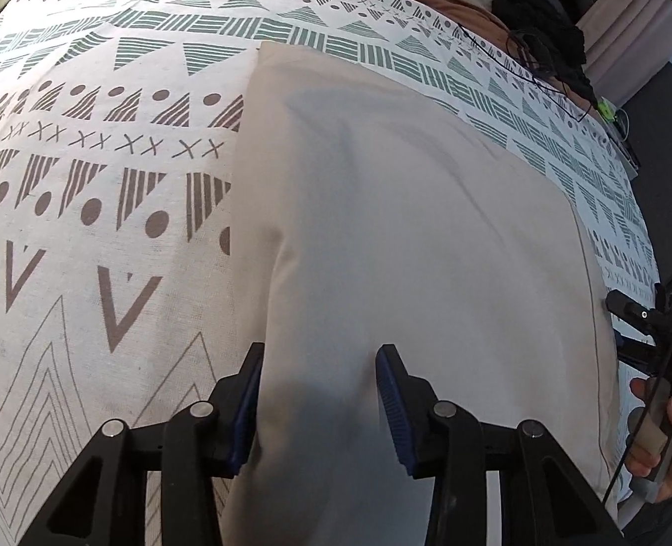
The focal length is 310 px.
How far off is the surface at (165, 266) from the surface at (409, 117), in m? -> 0.203 m
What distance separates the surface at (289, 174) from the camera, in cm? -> 15.2 cm
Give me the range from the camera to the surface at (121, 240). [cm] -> 13.6 cm
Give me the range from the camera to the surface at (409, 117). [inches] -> 8.5 in
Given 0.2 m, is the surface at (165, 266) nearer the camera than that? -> yes
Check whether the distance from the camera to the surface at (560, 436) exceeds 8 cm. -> yes
